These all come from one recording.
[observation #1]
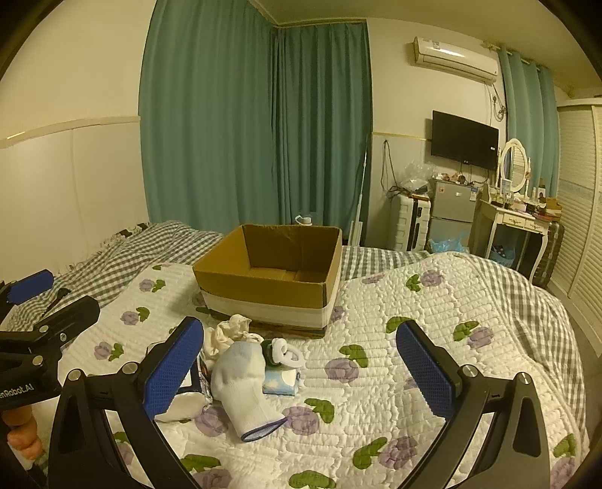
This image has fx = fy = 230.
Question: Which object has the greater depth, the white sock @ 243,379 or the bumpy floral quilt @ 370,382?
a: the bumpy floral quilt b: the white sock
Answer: a

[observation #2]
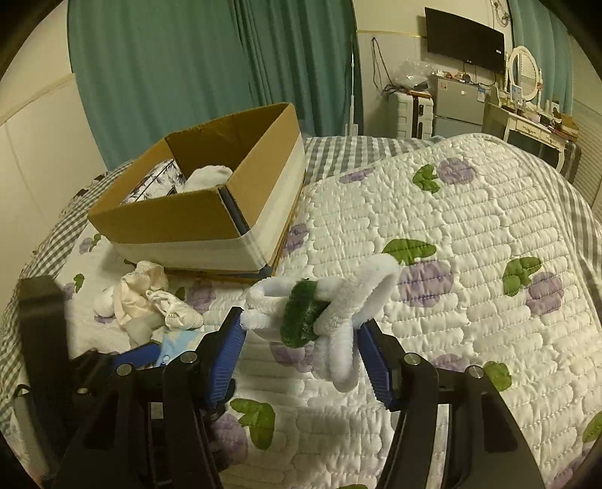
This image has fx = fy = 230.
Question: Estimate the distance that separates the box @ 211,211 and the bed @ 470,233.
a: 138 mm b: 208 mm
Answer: b

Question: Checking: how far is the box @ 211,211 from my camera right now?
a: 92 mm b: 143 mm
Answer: b

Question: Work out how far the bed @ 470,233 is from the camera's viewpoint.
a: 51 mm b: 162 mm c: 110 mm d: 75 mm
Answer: b

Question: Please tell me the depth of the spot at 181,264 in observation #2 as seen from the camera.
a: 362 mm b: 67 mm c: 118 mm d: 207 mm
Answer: d

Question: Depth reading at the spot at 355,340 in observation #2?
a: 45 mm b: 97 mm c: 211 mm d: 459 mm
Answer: b

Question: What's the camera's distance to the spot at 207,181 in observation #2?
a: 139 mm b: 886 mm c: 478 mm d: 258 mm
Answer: d

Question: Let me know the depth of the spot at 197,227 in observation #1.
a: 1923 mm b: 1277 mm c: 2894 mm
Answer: b

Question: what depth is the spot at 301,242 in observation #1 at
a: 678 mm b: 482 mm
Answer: b

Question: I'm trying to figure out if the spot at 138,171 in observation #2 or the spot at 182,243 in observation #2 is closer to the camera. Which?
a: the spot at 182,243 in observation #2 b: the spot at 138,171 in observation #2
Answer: a

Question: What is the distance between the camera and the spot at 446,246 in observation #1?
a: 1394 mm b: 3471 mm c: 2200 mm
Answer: a

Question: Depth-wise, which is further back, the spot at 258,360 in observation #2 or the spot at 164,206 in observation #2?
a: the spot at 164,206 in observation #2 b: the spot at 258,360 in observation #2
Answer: b

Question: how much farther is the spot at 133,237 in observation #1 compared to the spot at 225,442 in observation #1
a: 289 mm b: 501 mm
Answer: b

